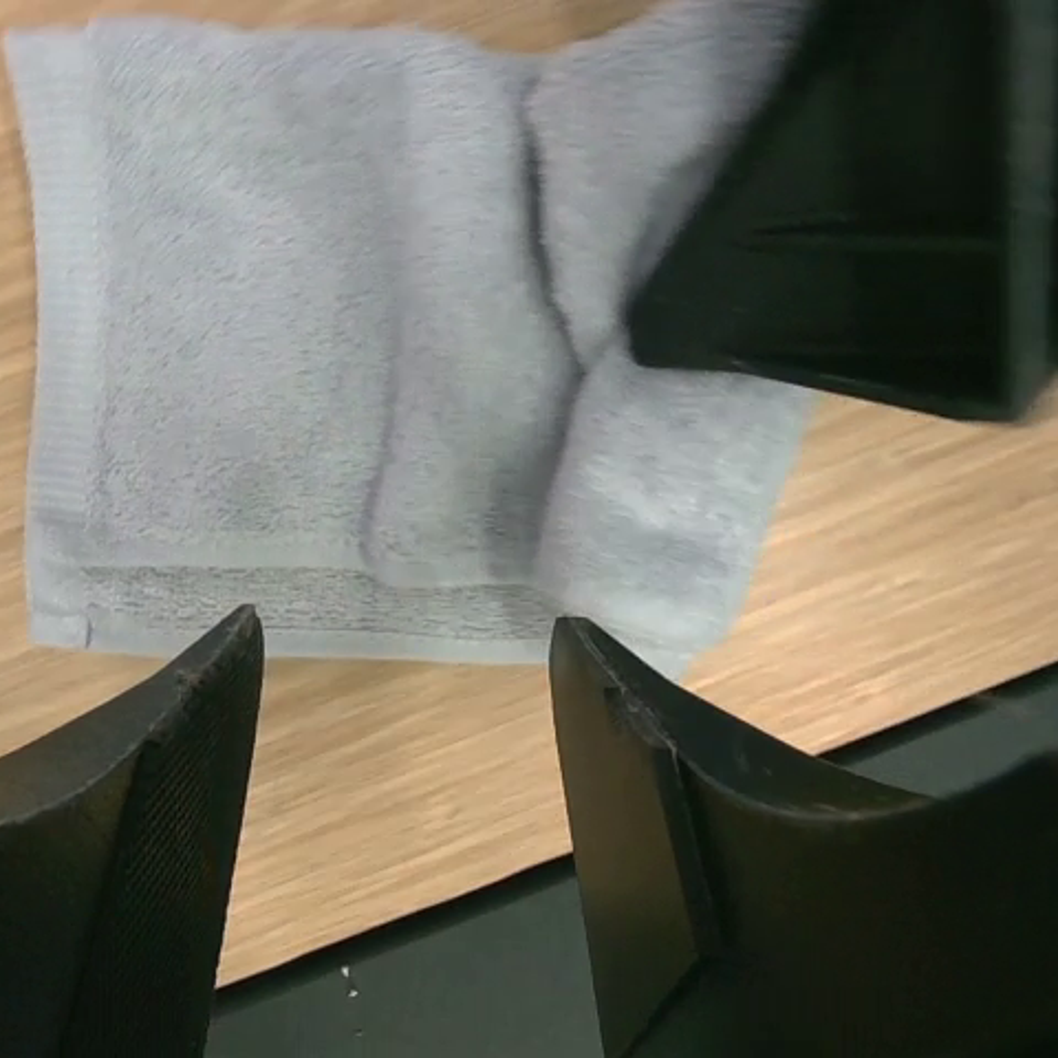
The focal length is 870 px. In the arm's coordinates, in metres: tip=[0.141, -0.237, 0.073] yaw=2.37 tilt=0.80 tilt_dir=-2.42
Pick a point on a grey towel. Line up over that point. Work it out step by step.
Grey towel: pixel (340, 258)
Where the gripper would land: (398, 594)
Gap right in the picture ≈ -0.012 m
Gap up in the picture ≈ 0.077 m
Picture right, in the arm's axes = (cos(yaw), sin(yaw)) = (cos(2.37), sin(2.37)) = (-0.717, 0.697)
Picture up, in the arm's axes = (-sin(yaw), cos(yaw)) = (-0.697, -0.717)
Move = gap right × picture right + gap up × picture up = -0.012 × (-0.717, 0.697) + 0.077 × (-0.697, -0.717) = (-0.045, -0.064) m
Goal = tip + move = (0.141, -0.237) + (-0.045, -0.064) = (0.096, -0.301) m
Length of the move = √((-0.045)² + (-0.064)²) = 0.078 m
Already lined up (within 0.02 m)? 0.078 ≥ 0.02, so no
